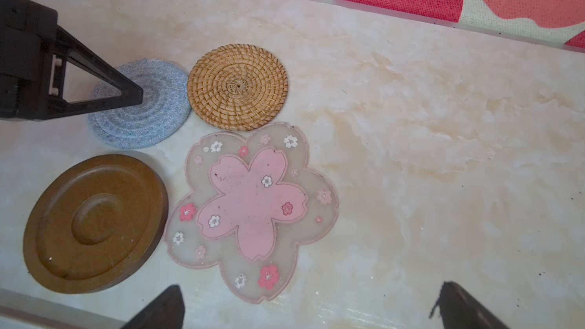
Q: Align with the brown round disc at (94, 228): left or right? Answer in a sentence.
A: The side of the gripper that the brown round disc at (94, 228) is on is the left.
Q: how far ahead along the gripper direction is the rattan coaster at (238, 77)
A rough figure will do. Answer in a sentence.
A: Depth-wise, along the approach, the rattan coaster at (238, 77) lies in front of the fingers by 24 cm.
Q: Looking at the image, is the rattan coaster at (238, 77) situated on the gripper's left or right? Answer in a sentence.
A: For alignment with the rattan coaster at (238, 77), the direction of travel is left.
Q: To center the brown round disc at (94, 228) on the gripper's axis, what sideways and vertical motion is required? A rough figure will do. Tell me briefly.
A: It's 19 cm to the left and 7 cm down.
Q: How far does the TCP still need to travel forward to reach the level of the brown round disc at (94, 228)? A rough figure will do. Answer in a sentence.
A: In the pointing direction, the distance still to close between the jaws and the brown round disc at (94, 228) is 11 cm.
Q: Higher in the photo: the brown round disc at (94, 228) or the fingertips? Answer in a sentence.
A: In the photo, the brown round disc at (94, 228) appears higher than the fingertips.
